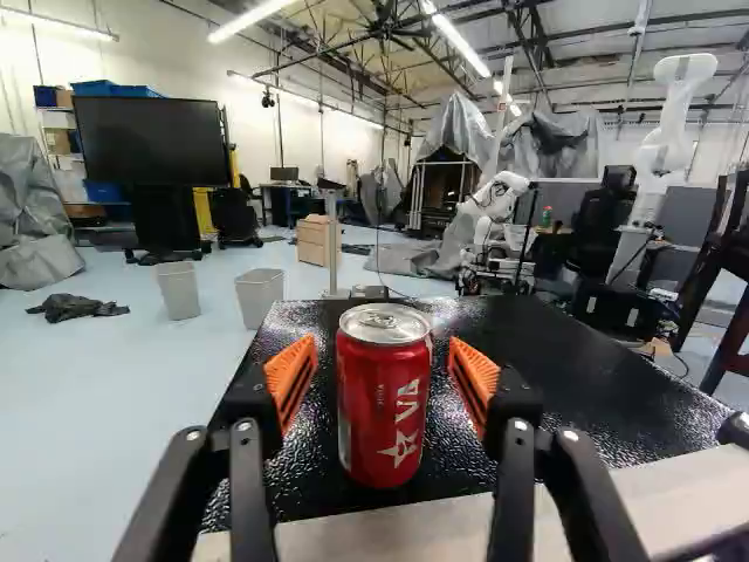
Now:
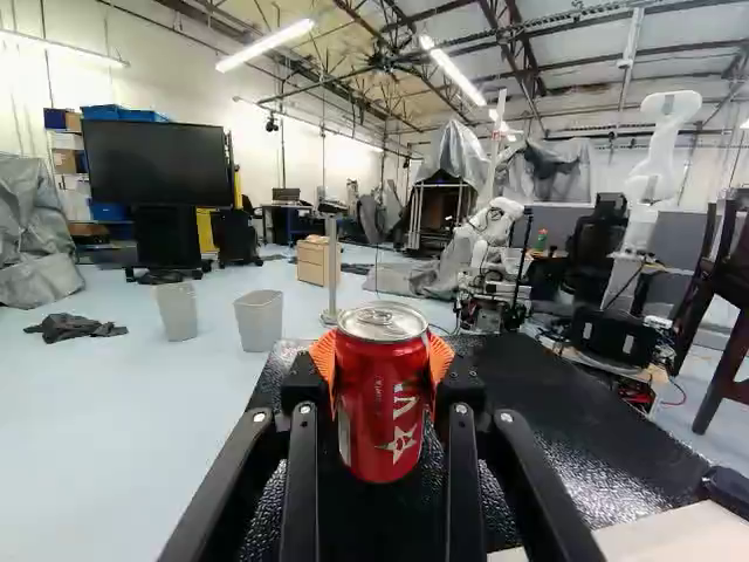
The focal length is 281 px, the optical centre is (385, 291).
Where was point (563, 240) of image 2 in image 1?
[568, 217]
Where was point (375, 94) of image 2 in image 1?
[374, 66]
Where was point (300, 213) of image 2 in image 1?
[299, 194]
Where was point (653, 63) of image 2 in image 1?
[666, 33]
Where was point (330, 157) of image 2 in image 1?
[329, 135]
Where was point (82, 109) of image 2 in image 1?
[73, 85]
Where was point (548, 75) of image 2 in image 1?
[556, 45]
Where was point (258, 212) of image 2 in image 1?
[256, 192]
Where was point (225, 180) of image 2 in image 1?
[221, 159]
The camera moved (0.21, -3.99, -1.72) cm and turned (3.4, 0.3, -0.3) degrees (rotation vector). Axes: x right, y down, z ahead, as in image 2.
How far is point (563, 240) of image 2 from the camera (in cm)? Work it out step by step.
Same point in image 1: (568, 217)
Lens distortion: small
Corrected for the turn = (568, 217) rotated by (-3.4, -0.3, 0.3) degrees = (564, 236)
Parallax in y = 236 - 240 = -4 px, too small to triangulate
Estimated depth ≈ 306.9 cm
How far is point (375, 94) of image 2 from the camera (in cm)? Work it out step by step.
Same point in image 1: (374, 66)
Lens distortion: small
Corrected for the turn = (374, 66) rotated by (-3.4, -0.3, 0.3) degrees = (374, 92)
Parallax in y = 92 - 94 = -2 px, too small to triangulate
Estimated depth ≈ 713.2 cm
